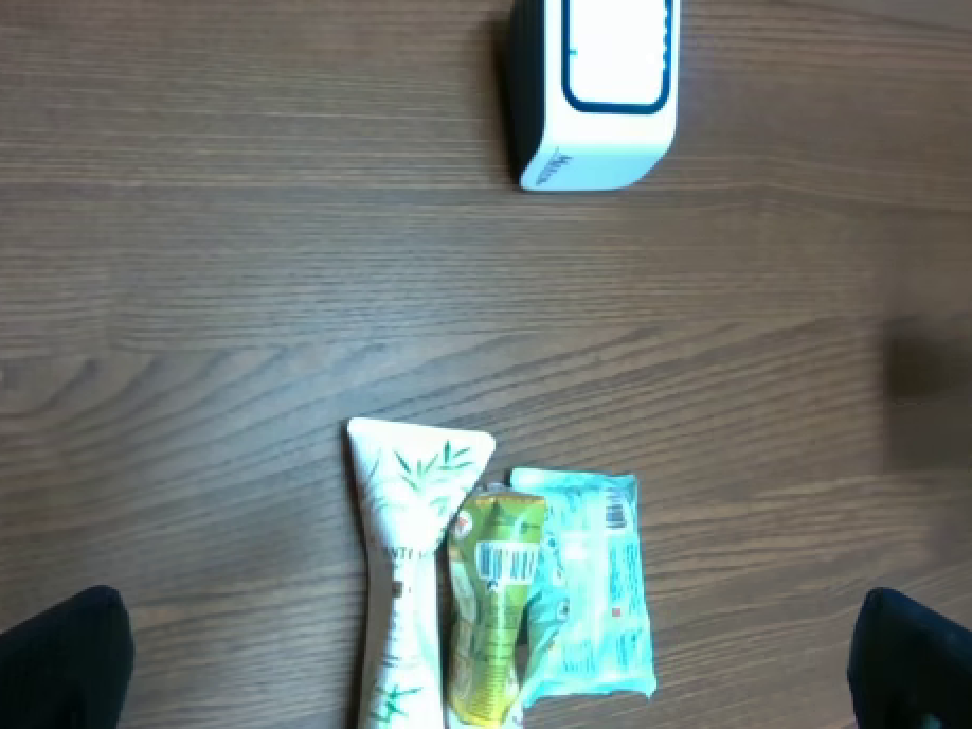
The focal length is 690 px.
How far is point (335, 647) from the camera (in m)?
0.364
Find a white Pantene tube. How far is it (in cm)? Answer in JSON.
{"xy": [418, 463], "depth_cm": 36.5}
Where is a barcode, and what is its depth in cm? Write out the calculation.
Location: (507, 560)
Endpoints: (476, 559), (535, 564)
Size in the image = √((535 − 476)² + (564 − 559)²) = 59 px
True size ≈ 3.0 cm
Distance = focal length × true size / size in the image = 690 × 3.0 / 59 = 35.1 cm
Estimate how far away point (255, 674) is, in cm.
34.9
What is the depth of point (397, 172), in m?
0.410
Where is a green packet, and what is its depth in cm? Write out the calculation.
Location: (591, 658)
Endpoints: (578, 472), (589, 694)
Size in the image = √((589 − 578)² + (694 − 472)²) = 222 px
True size ≈ 12.3 cm
Distance = focal length × true size / size in the image = 690 × 12.3 / 222 = 38.2 cm
